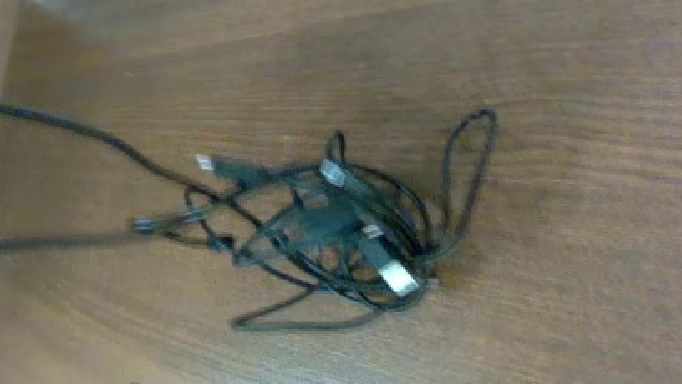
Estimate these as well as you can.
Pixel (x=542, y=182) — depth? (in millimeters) Around 279 mm.
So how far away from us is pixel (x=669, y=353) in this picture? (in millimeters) Around 234 mm.
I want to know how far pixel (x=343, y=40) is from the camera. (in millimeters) Around 376 mm.
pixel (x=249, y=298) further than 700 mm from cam No.
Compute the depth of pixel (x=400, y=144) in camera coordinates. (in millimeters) Around 332 mm.
